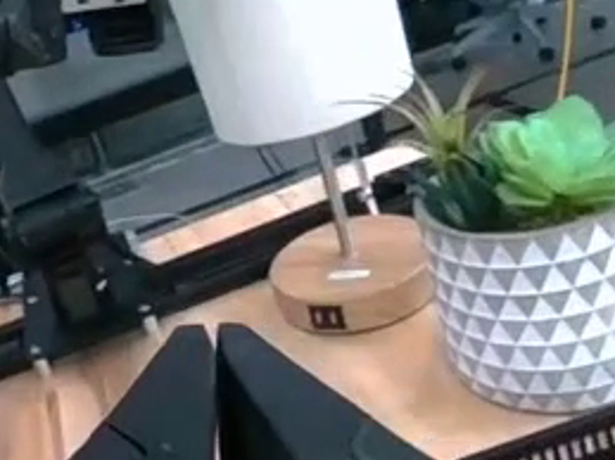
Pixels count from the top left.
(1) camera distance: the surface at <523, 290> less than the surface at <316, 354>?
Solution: yes
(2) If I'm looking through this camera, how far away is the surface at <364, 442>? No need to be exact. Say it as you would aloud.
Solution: three inches
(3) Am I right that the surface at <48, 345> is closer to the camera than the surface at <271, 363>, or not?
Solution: no
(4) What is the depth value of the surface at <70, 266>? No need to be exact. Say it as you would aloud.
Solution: twenty-seven inches
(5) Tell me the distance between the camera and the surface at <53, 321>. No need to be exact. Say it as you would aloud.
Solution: twenty-eight inches
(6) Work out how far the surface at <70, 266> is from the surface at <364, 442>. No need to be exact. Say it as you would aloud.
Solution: twenty-six inches
